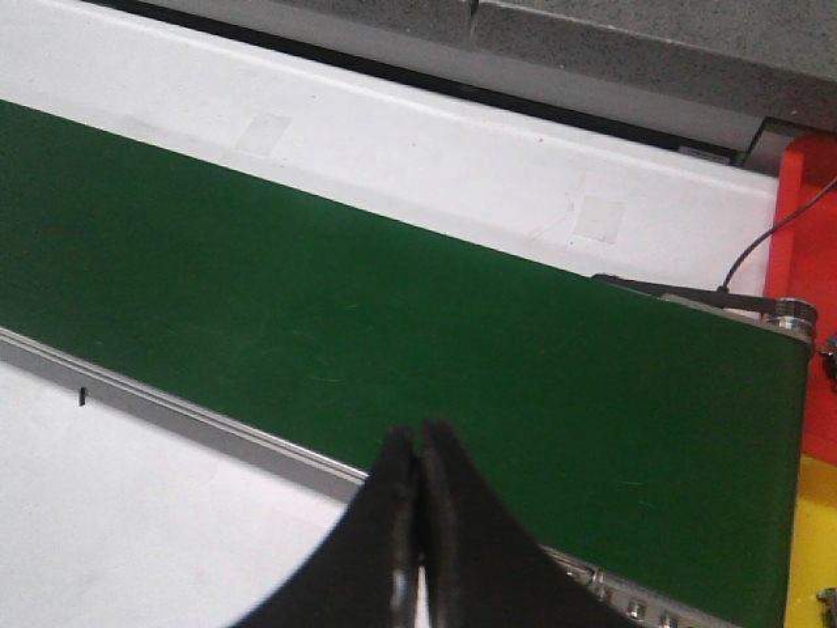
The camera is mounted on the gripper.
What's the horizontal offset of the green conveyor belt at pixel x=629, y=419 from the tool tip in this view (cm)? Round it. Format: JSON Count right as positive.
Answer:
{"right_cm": 10}
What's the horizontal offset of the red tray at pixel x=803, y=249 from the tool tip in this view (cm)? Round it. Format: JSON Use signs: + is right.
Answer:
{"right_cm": 26}
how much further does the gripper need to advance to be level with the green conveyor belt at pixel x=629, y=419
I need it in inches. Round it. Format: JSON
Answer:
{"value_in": 7}
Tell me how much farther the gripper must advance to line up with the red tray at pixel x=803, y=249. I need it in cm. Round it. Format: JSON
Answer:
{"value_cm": 34}
